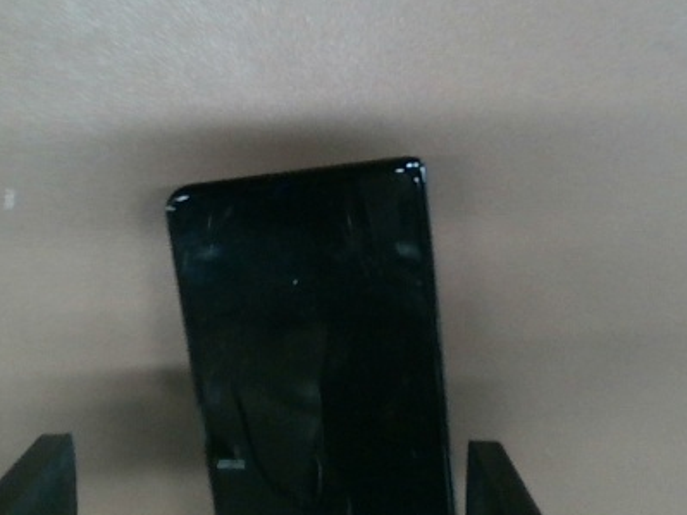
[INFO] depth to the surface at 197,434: 20.3 centimetres
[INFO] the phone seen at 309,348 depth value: 18.5 centimetres
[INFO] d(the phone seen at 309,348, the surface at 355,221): 3.8 centimetres
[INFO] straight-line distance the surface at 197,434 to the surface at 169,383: 1.8 centimetres
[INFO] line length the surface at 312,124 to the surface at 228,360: 6.9 centimetres
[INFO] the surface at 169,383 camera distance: 19.8 centimetres
